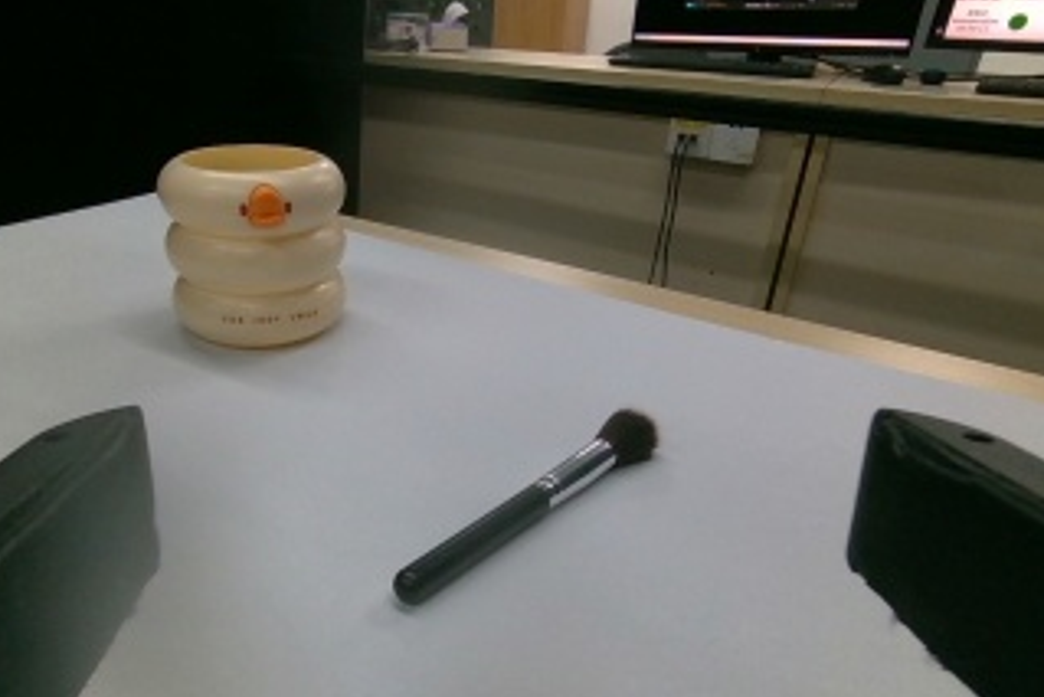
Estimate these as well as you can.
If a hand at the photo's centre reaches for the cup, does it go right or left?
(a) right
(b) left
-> b
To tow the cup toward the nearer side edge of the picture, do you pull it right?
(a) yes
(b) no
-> b
